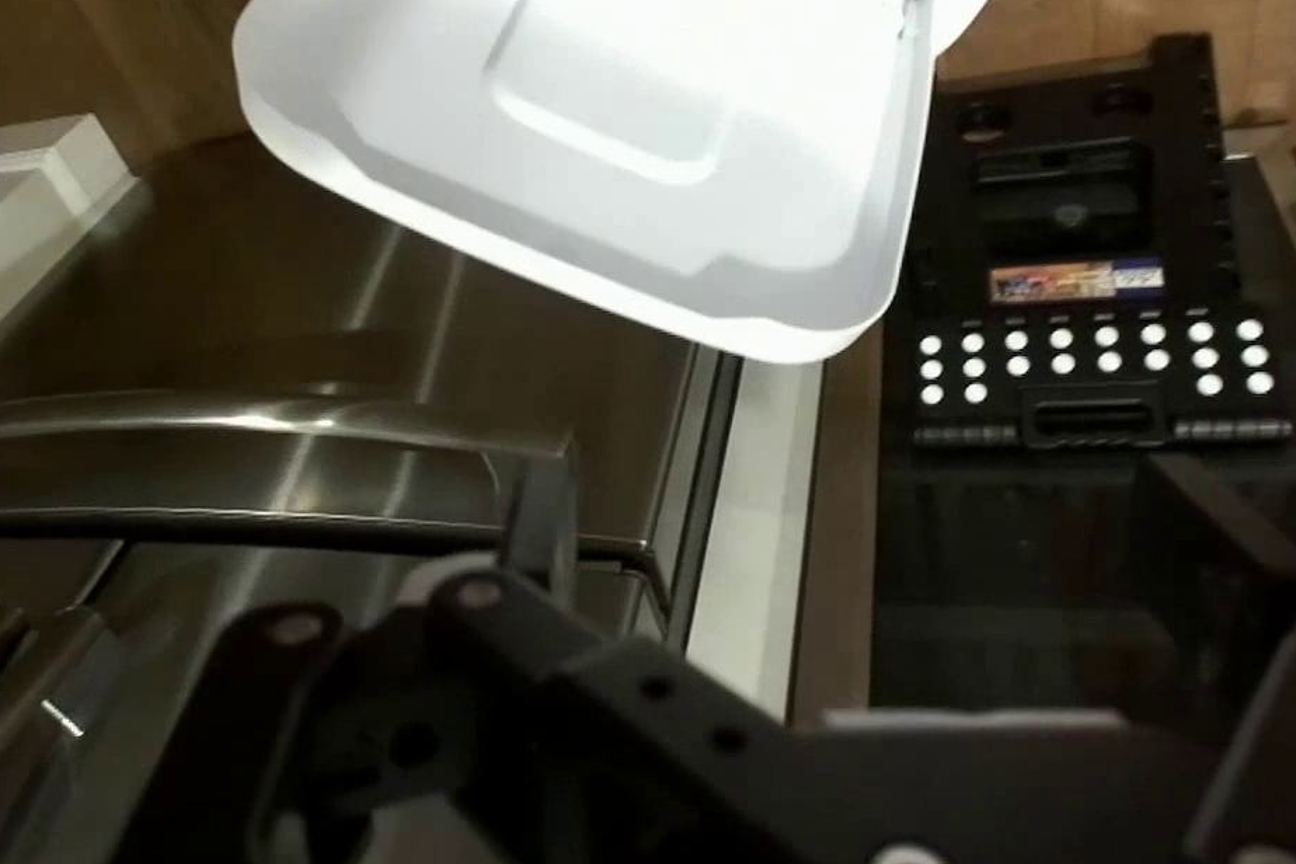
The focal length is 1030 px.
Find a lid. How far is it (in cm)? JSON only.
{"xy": [617, 157], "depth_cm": 42.3}
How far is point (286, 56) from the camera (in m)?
0.370
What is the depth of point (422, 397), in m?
0.890
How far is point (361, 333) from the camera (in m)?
0.982
